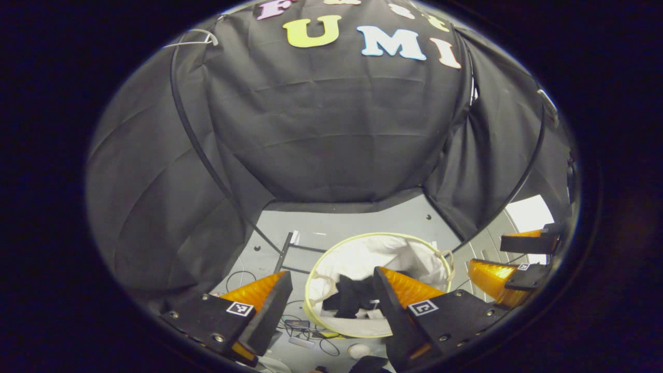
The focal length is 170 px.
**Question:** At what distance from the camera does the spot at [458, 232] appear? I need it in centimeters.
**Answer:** 95.7

